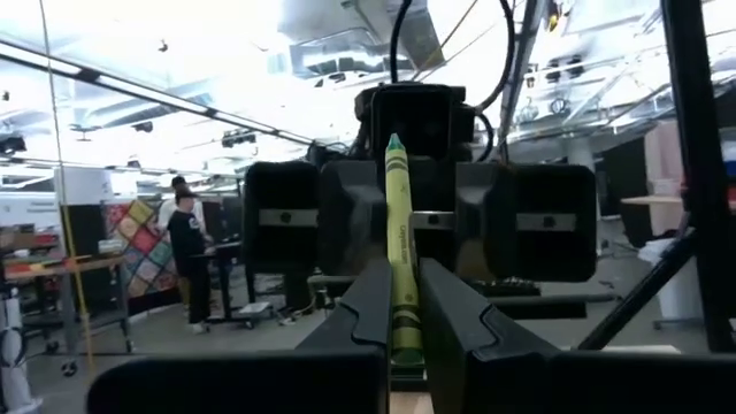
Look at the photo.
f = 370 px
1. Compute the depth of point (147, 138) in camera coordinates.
Looks like 4.912 m.
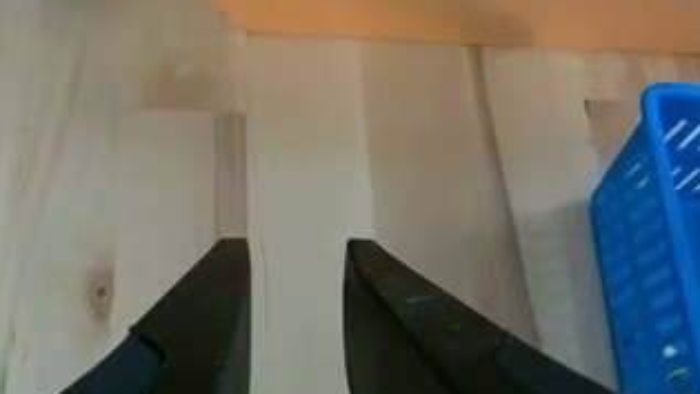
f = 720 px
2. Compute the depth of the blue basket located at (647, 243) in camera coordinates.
Looks like 0.230 m.
